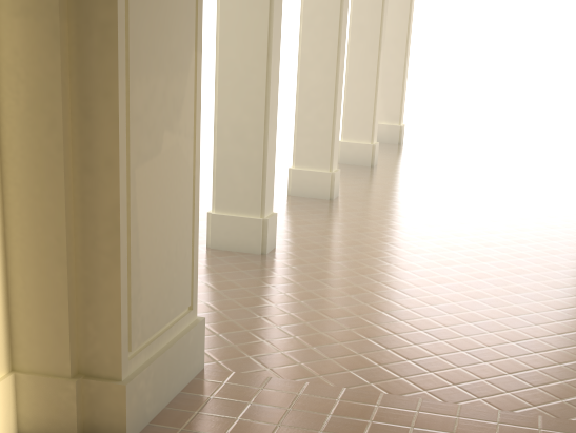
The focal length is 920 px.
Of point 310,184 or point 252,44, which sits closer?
point 252,44

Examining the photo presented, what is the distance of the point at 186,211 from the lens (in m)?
6.75

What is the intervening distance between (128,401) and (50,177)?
1.47 metres

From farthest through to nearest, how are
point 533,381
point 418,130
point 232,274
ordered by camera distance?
1. point 418,130
2. point 232,274
3. point 533,381

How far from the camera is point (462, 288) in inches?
395

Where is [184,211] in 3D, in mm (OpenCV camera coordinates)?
(-733, -29, 6710)

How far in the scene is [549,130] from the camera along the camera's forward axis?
1082 inches

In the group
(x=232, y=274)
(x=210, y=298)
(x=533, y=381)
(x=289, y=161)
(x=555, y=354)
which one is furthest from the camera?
(x=289, y=161)

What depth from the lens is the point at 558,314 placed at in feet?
30.4

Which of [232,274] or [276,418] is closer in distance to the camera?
[276,418]

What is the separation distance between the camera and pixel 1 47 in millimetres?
5514

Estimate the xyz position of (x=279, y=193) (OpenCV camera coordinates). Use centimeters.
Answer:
(-13, -35, 1491)

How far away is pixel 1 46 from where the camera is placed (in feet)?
18.1

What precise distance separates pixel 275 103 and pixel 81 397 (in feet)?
18.8

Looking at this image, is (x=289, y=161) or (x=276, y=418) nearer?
(x=276, y=418)

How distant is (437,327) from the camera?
8643 millimetres

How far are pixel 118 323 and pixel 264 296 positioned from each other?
3.63 metres

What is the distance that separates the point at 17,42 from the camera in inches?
216

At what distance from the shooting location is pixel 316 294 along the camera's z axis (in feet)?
31.1

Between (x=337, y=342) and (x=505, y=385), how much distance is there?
156 centimetres

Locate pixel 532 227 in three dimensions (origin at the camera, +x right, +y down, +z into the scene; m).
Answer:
(3.59, 0.15, 13.51)

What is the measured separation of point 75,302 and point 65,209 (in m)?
0.61

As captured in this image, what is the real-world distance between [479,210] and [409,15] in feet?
26.6
